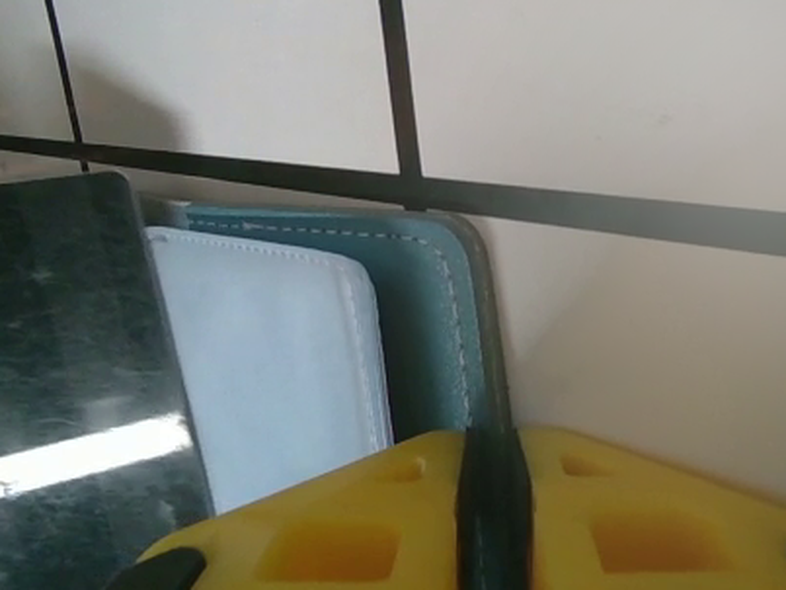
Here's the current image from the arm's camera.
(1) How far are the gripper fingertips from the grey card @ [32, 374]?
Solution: About 0.090 meters from the grey card @ [32, 374].
